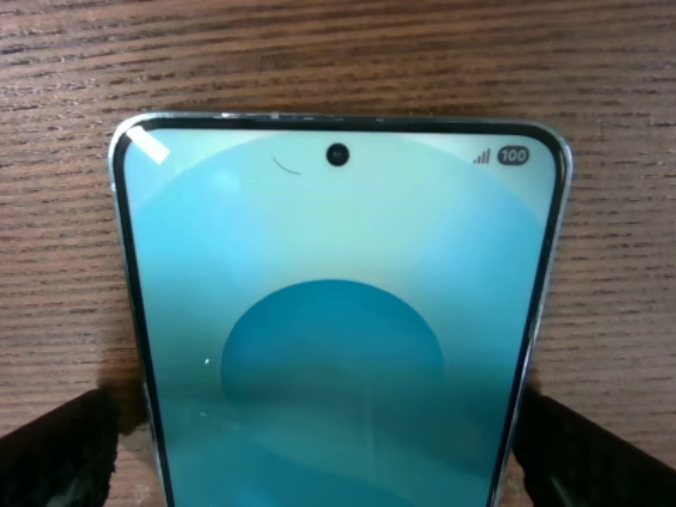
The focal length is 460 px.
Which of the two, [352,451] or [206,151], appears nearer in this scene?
[206,151]

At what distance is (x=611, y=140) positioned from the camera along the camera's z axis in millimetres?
78

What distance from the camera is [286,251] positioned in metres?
0.07

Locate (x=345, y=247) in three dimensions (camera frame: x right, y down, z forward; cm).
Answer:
(0.1, -0.1, 7.5)

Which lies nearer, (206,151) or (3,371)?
(206,151)

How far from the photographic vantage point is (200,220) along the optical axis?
7.2 centimetres

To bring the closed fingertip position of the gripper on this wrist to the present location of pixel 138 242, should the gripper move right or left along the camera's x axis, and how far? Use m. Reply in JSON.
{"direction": "left", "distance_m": 0.029}

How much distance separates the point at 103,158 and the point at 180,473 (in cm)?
6.4

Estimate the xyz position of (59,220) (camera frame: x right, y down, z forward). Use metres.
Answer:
(-0.050, -0.006, 0.081)

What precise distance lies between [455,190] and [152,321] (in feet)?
0.18

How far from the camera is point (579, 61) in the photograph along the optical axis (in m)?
0.07

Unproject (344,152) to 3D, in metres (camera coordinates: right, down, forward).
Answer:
(0.001, -0.015, 0.069)

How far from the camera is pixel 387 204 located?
7.2cm

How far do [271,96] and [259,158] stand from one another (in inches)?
0.48

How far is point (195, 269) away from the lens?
0.248 ft

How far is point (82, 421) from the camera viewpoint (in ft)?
0.27

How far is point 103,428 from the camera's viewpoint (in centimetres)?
8.9

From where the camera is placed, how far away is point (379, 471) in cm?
9.2

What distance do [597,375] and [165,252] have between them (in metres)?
0.09

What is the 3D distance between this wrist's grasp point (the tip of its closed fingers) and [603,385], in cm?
6.0

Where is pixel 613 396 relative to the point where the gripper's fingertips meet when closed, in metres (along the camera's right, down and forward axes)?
(0.062, -0.004, 0.003)

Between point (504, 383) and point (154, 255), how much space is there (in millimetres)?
66
